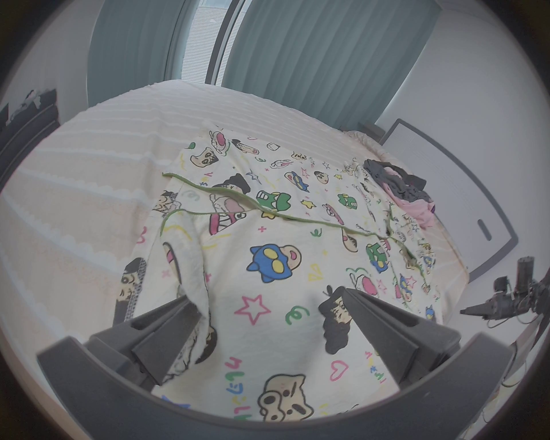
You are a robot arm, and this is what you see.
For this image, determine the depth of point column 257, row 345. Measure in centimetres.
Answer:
~8.7cm
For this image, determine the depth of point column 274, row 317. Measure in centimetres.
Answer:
~10.5cm
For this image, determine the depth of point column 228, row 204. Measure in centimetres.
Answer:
~16.7cm
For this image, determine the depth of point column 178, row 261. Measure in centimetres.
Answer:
~10.3cm
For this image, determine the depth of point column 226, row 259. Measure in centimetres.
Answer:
~12.5cm
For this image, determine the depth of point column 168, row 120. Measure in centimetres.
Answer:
~25.3cm
